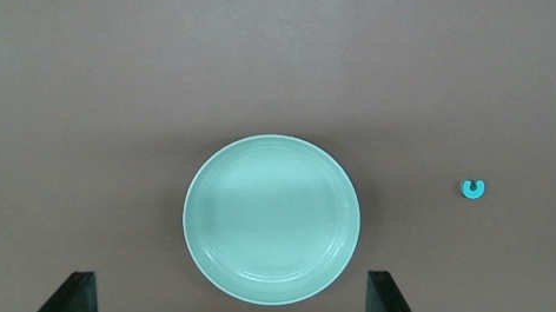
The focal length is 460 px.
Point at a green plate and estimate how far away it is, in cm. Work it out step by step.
Position in the image: (272, 210)
Edge pixels: (188, 191), (353, 247)
Size in the image = sqrt((353 - 188)^2 + (247 - 191)^2) = 174 px
Real size: about 19.5 cm
Depth = focal length * real size / size in the image = 460 * 19.5 / 174 = 51.6 cm
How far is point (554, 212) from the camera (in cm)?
52.6
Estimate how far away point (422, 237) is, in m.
0.531
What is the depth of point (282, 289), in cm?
52.4
